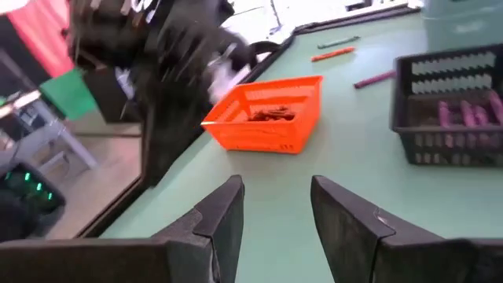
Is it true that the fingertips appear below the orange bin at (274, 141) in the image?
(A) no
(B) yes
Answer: B
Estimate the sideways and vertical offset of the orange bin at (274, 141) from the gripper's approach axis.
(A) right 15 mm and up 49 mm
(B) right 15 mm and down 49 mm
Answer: B
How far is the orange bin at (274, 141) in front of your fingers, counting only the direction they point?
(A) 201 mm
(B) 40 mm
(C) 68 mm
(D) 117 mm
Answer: A
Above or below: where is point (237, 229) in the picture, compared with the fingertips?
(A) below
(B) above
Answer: A
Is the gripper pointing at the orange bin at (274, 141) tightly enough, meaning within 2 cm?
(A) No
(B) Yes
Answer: A
